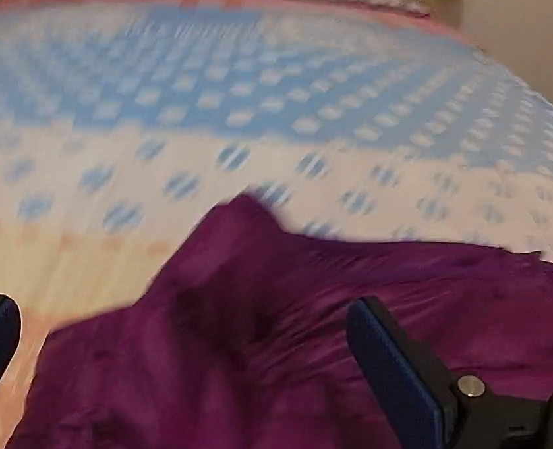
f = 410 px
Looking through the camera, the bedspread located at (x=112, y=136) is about 0.359 m away.
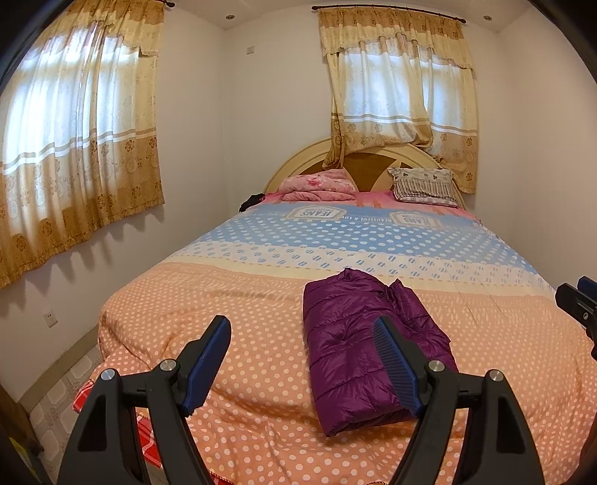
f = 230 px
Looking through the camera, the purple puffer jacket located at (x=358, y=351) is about 0.311 m away.
